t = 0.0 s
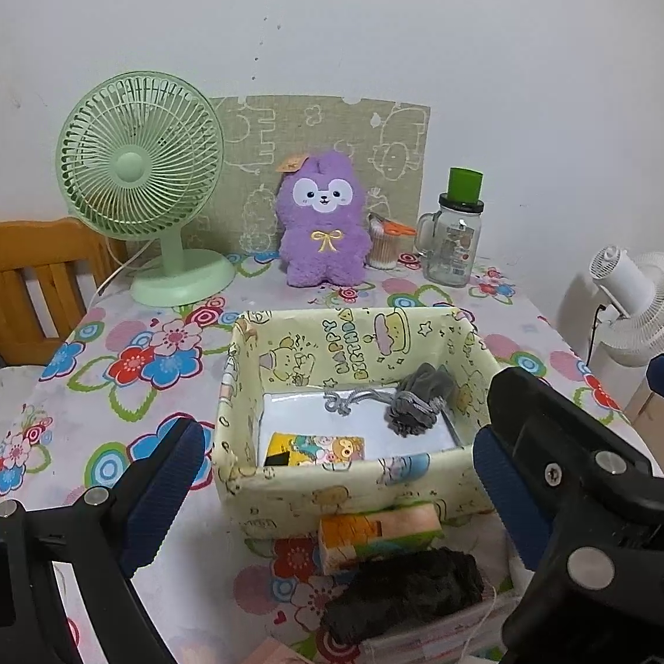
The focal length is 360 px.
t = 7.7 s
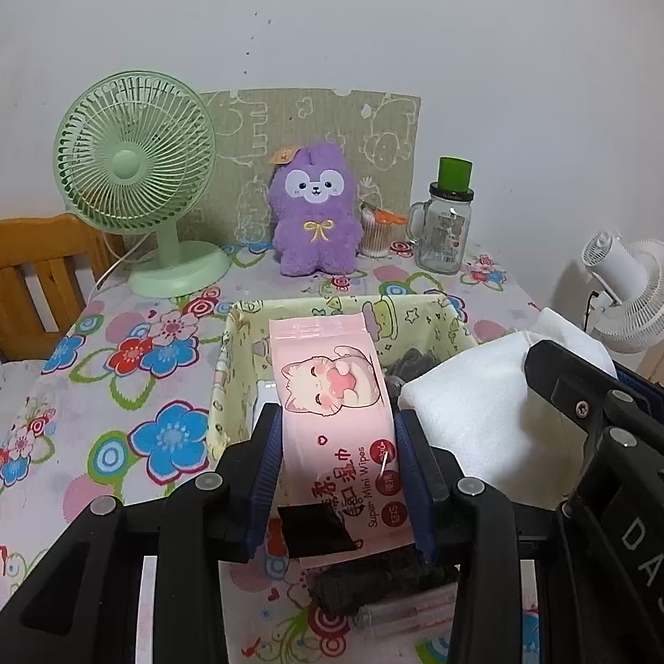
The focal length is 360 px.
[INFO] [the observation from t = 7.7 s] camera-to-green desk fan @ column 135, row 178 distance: 35 cm
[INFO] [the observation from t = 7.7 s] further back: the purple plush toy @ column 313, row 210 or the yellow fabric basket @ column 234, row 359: The purple plush toy
